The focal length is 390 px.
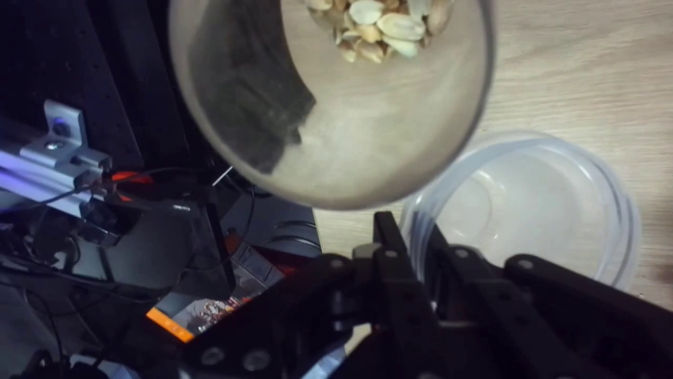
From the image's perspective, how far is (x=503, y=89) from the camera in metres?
0.280

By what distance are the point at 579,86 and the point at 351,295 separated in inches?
9.58

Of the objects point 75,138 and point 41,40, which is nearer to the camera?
point 41,40

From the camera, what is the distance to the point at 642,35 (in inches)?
9.56

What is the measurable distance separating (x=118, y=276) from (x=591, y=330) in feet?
1.649

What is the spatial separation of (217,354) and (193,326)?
2.820 feet

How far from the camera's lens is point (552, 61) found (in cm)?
26.3

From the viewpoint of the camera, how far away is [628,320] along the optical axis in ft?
0.315

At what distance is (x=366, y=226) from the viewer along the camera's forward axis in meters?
0.380

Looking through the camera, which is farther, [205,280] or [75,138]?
[205,280]

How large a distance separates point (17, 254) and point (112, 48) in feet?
1.134

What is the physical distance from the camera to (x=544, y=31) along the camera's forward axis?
0.835 feet

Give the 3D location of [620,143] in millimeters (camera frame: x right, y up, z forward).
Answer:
(206, 34, 281)

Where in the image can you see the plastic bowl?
(541, 202)

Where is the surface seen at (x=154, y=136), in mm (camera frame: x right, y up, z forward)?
(-158, 47, 335)

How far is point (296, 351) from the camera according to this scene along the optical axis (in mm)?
100

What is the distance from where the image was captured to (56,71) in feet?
1.024

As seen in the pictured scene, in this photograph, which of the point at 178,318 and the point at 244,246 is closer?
the point at 244,246
